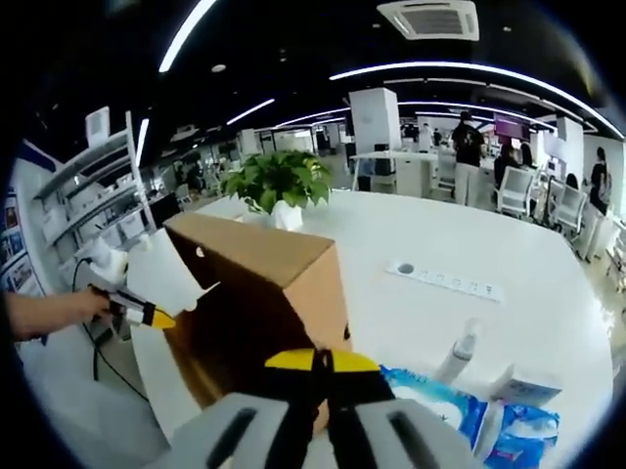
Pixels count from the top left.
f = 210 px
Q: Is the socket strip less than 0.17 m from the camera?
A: No.
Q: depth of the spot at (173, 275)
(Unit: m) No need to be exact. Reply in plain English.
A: The spot at (173, 275) sits about 0.6 m away.
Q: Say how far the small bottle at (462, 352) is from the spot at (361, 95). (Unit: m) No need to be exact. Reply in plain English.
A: Estimated: 6.0 m.
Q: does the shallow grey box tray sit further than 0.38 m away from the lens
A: No shallow grey box tray in view, so I can't say.
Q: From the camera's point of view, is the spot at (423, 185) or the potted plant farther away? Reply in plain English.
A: The spot at (423, 185), by depth.
